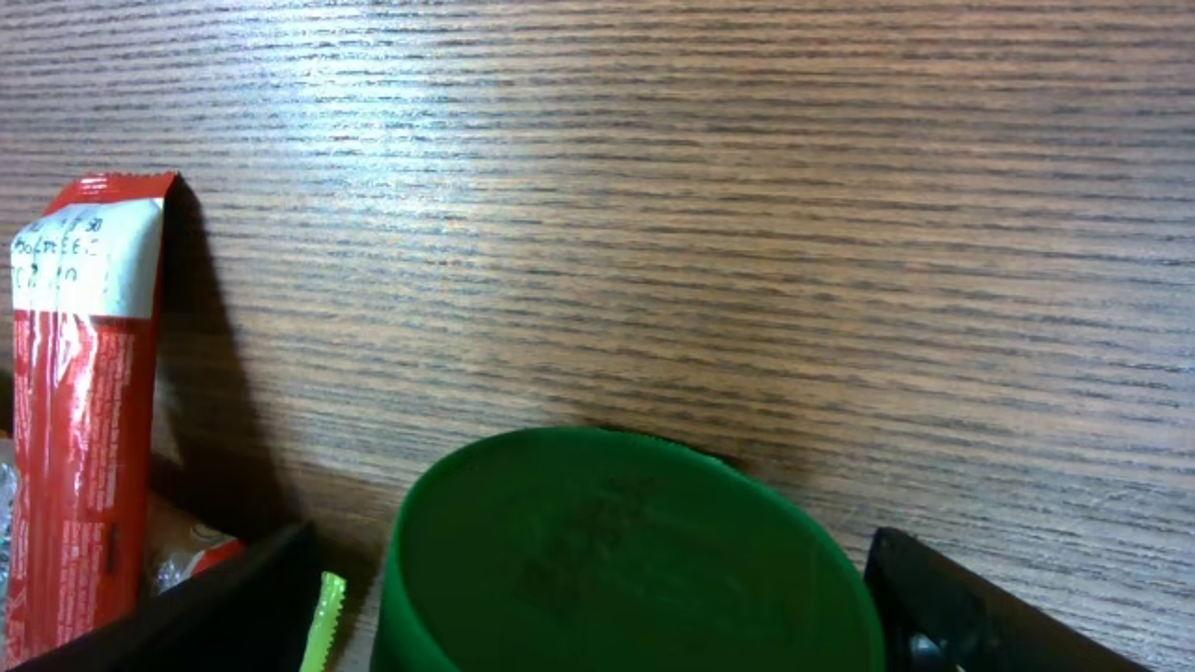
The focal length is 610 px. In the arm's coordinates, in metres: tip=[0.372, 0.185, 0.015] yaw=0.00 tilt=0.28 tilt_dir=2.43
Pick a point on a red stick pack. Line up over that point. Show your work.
Red stick pack: at (88, 249)
Spot straight below the gripper: (619, 479)
Offset right in the picture ≈ -0.104 m
Offset up in the picture ≈ 0.044 m
Picture right, in the arm's axes = (cos(yaw), sin(yaw)) = (cos(0.00), sin(0.00)) = (1.000, 0.000)
Picture up, in the arm's axes = (-sin(yaw), cos(yaw)) = (0.000, 1.000)
Move = offset right * picture right + offset up * picture up = -0.104 * (1.000, 0.000) + 0.044 * (0.000, 1.000) = (-0.104, 0.044) m
Goal = tip + move = (0.372, 0.185) + (-0.104, 0.044) = (0.268, 0.229) m
Length of the move = sqrt((-0.104)^2 + 0.044^2) = 0.113 m
Lined up before the move (within 0.02 m)? 0.113 >= 0.02, so no
